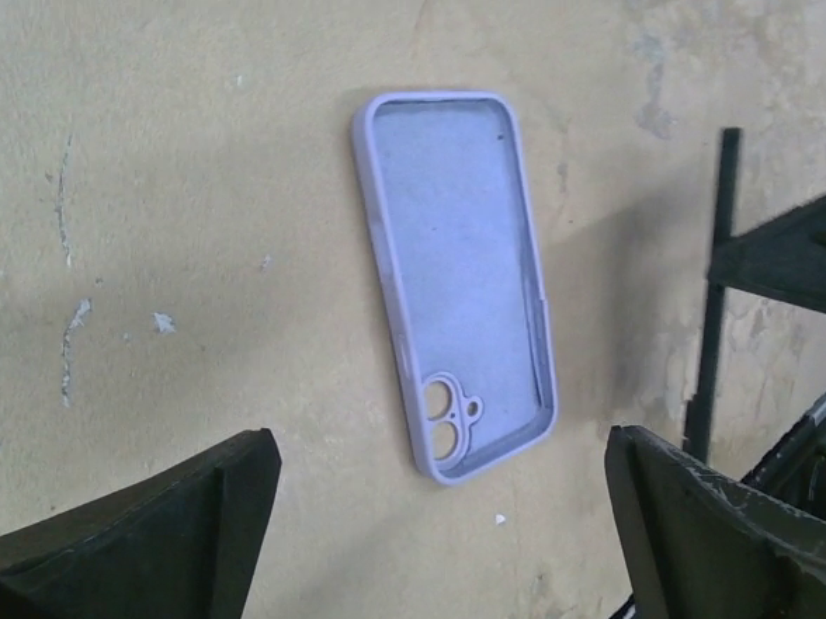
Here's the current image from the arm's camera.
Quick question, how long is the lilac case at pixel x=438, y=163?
Somewhere around 15.3 cm.
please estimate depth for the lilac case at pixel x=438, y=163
The lilac case at pixel x=438, y=163 sits about 24.0 cm away.
